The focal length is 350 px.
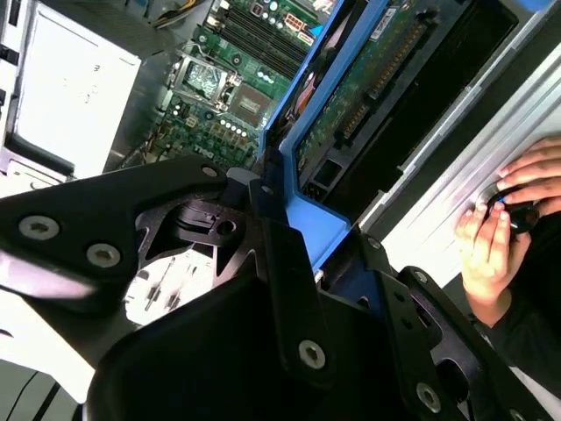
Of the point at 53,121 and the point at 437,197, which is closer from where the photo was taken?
the point at 53,121

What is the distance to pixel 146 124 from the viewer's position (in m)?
0.402

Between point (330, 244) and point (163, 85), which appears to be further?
point (163, 85)

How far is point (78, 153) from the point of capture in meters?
0.306

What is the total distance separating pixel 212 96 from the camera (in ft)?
1.351

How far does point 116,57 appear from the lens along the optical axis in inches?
10.46

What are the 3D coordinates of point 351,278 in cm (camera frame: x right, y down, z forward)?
(2.5, 2.4, 11.9)

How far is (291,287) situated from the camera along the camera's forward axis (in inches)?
3.12

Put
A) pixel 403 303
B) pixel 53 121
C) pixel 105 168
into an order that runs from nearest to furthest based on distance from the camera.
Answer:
1. pixel 403 303
2. pixel 53 121
3. pixel 105 168

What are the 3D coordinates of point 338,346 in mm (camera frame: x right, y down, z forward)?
(13, 31, 78)

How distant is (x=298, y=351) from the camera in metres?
0.065

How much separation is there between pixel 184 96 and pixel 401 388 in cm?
40.5

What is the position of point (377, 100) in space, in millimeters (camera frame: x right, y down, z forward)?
(33, -36, 116)

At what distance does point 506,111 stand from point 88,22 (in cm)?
47.3

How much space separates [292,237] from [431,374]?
4.7cm

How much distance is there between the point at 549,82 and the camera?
422 millimetres

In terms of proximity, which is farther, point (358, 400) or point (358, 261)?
point (358, 261)

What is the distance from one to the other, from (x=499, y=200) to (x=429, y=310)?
1.449 ft

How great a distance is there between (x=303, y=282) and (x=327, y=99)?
0.091m

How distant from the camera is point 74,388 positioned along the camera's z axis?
0.217ft

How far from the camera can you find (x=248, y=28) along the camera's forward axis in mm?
375

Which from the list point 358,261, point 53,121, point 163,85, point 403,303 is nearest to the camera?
point 403,303

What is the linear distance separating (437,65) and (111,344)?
114mm
